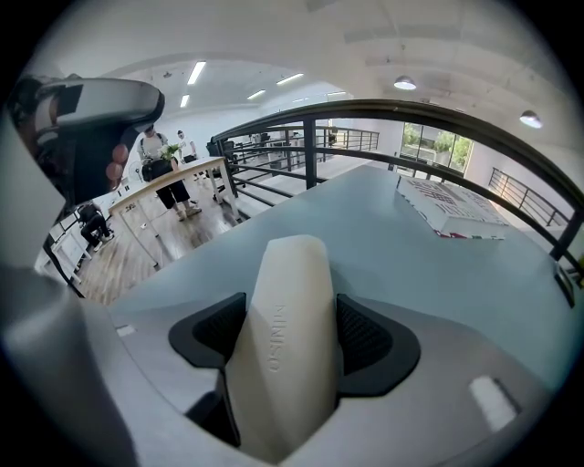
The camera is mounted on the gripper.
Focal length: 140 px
Camera distance of the spot at pixel x=182, y=127 in mm? Format: JSON
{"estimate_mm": 3943}
Quick one: the spot at pixel x=415, y=271 or the spot at pixel x=417, y=209, which is farther out from the camera? Format: JSON
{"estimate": "spot at pixel x=417, y=209"}
Of the spot at pixel x=201, y=180 and the spot at pixel x=225, y=273, which has the smaller depth? Format: JSON
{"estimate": "spot at pixel x=225, y=273"}
What depth would a depth sensor at the camera report for the spot at pixel x=245, y=252 in mm? Format: JSON
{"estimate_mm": 156}
For this image, determine the depth of the spot at pixel x=190, y=256. In mm, please. Format: JSON
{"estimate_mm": 155}
I want to know how far the spot at pixel x=201, y=180 is from the spot at pixel x=245, y=252. In mm, please. Format: JSON
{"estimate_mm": 4588}
